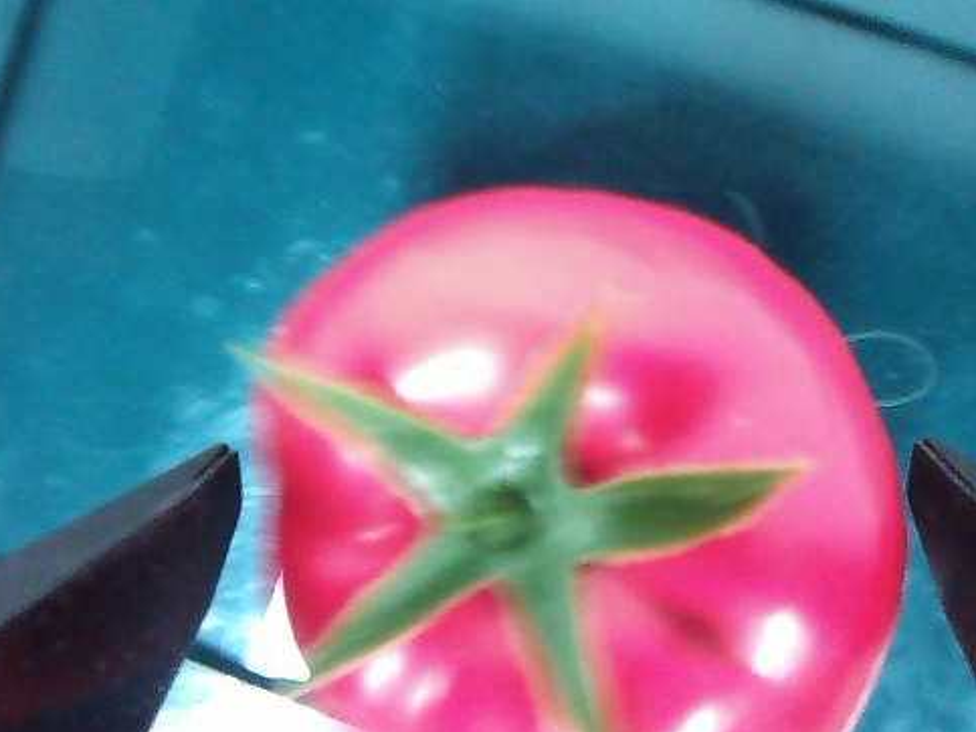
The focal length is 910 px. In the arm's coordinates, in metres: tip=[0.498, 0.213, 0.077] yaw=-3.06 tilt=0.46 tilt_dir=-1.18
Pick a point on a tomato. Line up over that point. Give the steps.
Tomato: at (582, 458)
Where the gripper would land: (581, 473)
Error right in the image: about 0.005 m
Error up in the image: about 0.007 m
Image right, in the arm's axes = (cos(yaw), sin(yaw)) = (cos(-3.06), sin(-3.06)) = (-0.997, -0.082)
Image up, in the arm's axes = (-sin(yaw), cos(yaw)) = (0.082, -0.997)
Move = error right * image right + error up * image up = 0.005 * (-0.997, -0.082) + 0.007 * (0.082, -0.997) = (-0.004, -0.007) m
New position = tip + move = (0.498, 0.213) + (-0.004, -0.007) = (0.494, 0.206) m
Length of the move = sqrt((-0.004)^2 + (-0.007)^2) = 0.008 m
Lined up already (within 0.02 m)? 0.008 < 0.02, so yes
